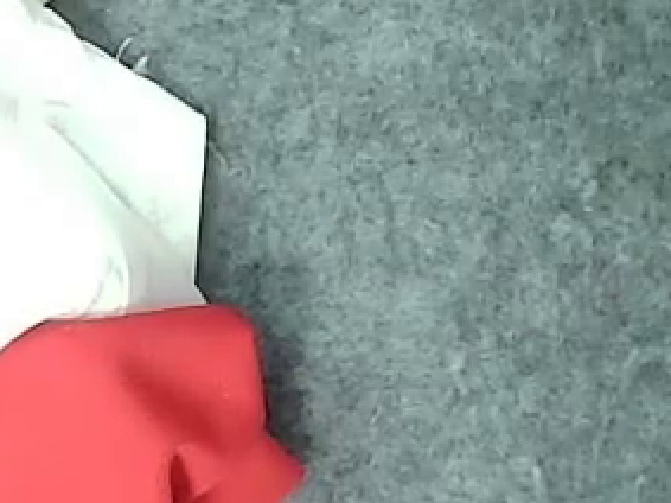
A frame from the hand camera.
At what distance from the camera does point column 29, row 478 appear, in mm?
about 219 mm
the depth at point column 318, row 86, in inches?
about 10.0 in
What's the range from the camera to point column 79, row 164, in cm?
about 24.3 cm
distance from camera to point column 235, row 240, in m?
about 0.257 m
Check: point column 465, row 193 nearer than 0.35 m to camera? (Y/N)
Y
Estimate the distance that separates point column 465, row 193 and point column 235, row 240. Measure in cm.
about 5.5 cm
